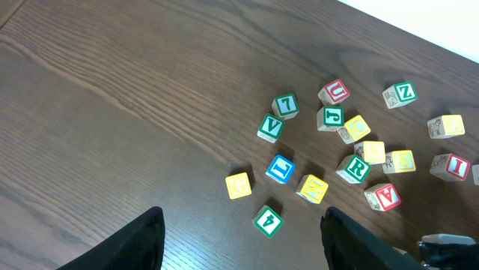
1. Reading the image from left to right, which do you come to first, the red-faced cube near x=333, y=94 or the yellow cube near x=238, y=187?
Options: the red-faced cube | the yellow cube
the yellow cube
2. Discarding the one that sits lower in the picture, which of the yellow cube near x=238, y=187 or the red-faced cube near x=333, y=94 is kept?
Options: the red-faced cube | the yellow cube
the red-faced cube
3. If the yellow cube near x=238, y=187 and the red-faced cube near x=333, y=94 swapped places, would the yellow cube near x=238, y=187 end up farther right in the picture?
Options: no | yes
yes
